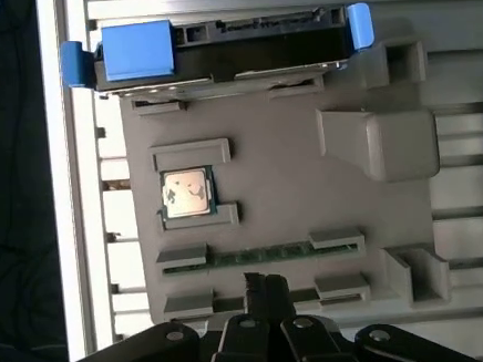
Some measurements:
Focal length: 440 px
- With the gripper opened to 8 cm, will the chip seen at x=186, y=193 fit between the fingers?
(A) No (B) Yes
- B
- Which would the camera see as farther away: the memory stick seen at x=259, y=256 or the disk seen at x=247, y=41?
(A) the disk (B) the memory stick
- B
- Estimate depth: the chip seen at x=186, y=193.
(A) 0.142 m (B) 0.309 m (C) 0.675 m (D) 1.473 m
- B
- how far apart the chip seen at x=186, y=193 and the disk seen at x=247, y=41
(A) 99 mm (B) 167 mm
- B
